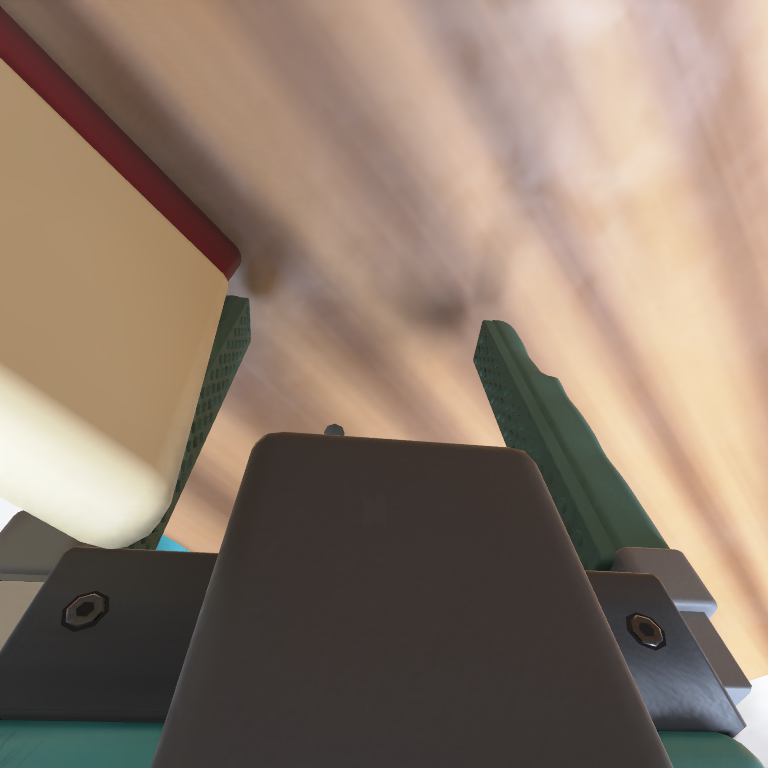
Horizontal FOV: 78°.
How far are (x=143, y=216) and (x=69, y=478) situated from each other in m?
0.086

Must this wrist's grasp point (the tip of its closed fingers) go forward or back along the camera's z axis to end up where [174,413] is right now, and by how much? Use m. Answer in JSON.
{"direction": "back", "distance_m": 0.120}

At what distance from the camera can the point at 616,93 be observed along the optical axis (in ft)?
0.491

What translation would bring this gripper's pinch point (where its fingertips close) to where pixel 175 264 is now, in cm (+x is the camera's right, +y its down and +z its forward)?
(-3.5, -0.5, -7.4)

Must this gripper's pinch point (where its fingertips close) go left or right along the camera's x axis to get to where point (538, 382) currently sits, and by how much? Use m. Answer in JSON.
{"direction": "right", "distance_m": 0.049}

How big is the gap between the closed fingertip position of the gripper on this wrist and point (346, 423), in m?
0.063

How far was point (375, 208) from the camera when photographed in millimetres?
166

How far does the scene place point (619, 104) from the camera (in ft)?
0.496

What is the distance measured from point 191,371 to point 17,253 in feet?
0.069

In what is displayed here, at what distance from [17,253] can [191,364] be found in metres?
0.021

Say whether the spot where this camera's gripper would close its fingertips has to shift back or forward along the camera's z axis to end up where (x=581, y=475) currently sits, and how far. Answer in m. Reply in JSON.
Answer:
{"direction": "back", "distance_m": 0.069}

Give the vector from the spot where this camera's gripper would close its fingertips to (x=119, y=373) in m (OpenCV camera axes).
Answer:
(-0.019, 0.018, -0.123)

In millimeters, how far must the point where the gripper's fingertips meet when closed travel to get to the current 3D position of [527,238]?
69

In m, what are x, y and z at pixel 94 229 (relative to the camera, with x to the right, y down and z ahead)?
(-0.042, -0.023, 0.069)

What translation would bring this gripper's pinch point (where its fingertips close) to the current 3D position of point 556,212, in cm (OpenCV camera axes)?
(6.8, -4.2, 0.1)

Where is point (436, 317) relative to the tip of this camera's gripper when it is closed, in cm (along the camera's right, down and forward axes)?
(2.7, -0.8, 2.2)

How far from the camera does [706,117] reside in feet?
0.506

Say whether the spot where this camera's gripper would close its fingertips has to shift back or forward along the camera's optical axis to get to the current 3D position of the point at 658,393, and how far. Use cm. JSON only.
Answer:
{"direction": "forward", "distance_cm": 4.6}

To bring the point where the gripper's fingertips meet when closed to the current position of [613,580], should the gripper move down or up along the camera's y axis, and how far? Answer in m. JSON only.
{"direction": "down", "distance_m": 0.046}

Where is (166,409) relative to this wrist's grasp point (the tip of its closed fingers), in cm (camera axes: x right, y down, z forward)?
(-1.5, 2.2, -12.1)
